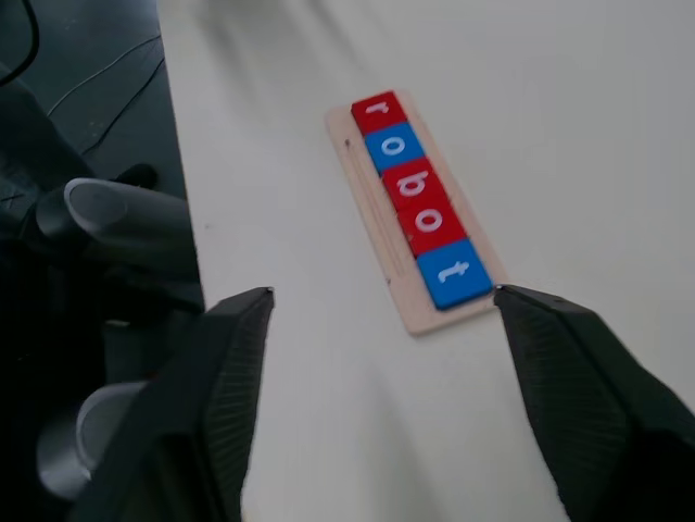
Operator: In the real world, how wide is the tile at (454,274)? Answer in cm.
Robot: 3.3cm
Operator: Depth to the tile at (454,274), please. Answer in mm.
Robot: 231mm
